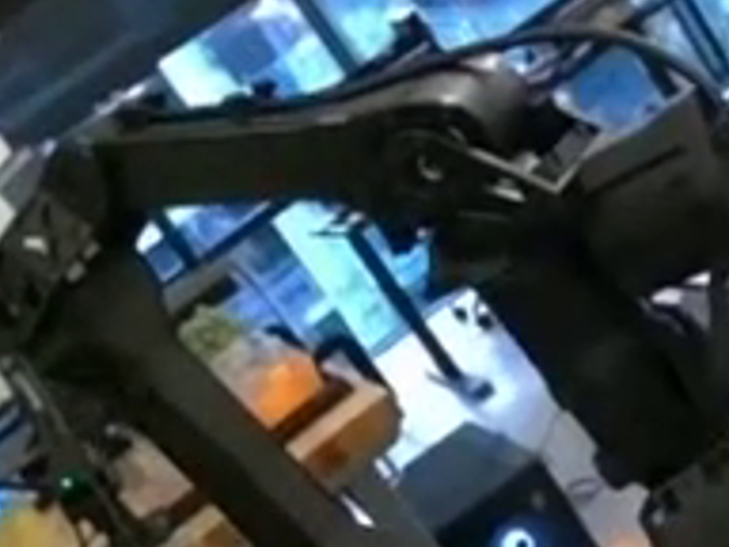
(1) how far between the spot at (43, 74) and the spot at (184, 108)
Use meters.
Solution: Roughly 4.005 m
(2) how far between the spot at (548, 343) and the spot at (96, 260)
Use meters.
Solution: Roughly 0.245 m
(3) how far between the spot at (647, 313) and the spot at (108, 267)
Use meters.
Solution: Roughly 0.280 m
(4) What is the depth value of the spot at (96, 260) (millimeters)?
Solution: Roughly 643 mm
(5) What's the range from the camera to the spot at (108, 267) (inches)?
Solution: Roughly 25.5 in
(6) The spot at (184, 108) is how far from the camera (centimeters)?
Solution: Roughly 59.1 cm
